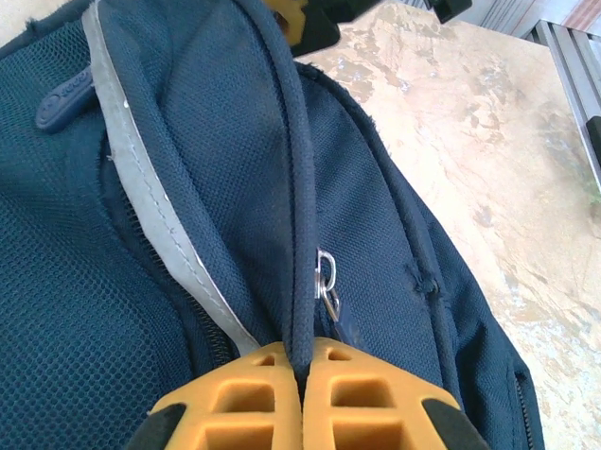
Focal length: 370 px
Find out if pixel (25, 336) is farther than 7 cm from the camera yes
